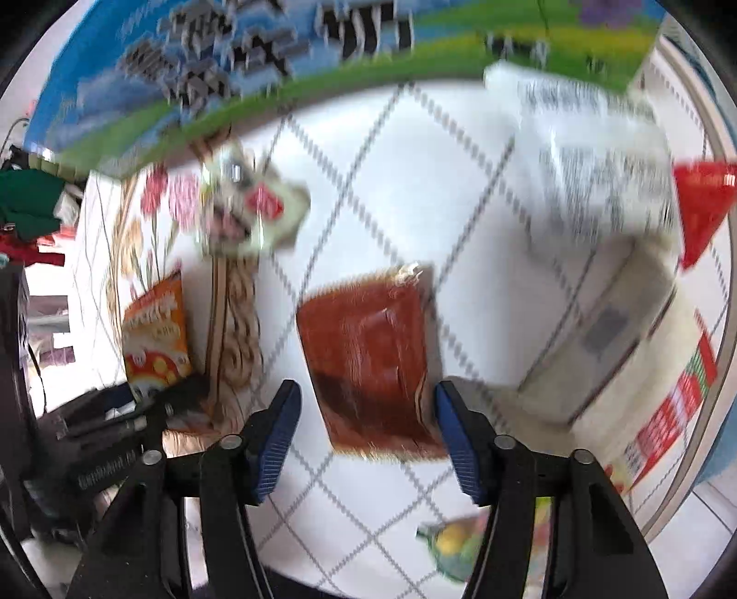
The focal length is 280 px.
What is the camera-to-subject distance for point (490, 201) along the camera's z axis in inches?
3.63

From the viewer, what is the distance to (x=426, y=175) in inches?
3.89

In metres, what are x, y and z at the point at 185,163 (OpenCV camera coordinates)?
(-0.122, -0.100, 0.143)

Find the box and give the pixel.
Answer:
(276, 51)

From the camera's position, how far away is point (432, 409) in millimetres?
107

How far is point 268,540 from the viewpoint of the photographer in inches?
6.69

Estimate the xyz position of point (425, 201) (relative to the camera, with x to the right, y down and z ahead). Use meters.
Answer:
(0.022, -0.042, 0.100)

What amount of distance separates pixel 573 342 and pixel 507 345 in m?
0.029

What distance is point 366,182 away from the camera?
0.349ft

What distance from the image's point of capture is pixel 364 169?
106 mm

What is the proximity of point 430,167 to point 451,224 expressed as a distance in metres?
0.024

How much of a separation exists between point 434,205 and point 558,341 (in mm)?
71

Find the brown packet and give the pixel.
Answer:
(373,355)

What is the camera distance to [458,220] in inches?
3.85

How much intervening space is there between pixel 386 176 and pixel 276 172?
0.182ft

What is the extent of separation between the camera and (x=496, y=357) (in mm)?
101
